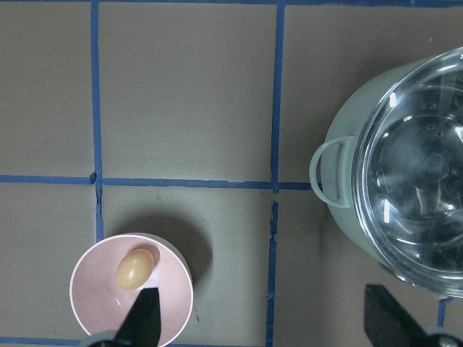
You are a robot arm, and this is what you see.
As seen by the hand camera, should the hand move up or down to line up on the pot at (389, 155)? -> Up, as the camera sees it.
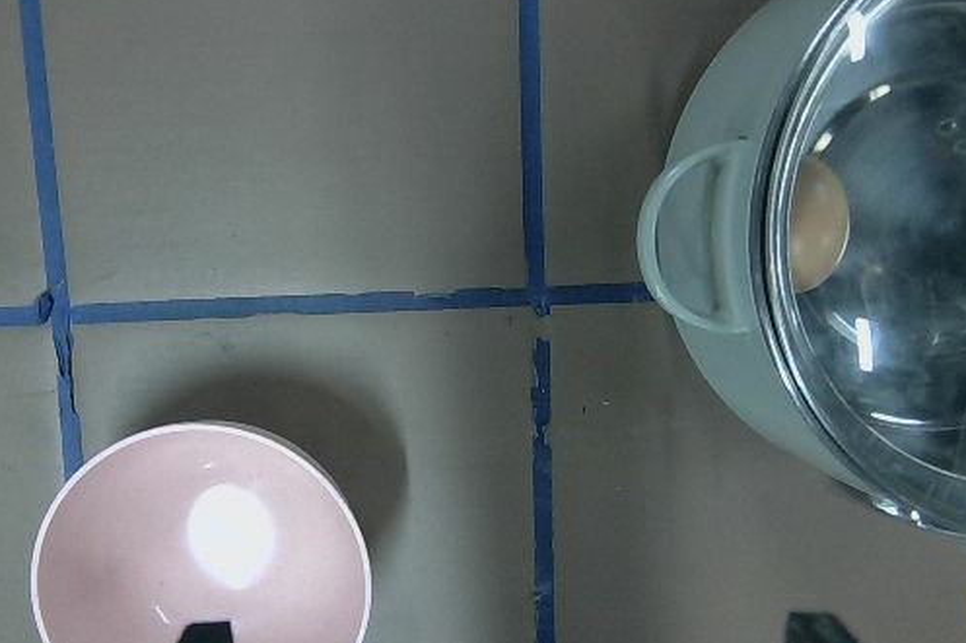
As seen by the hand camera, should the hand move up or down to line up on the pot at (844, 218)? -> Up, as the camera sees it.
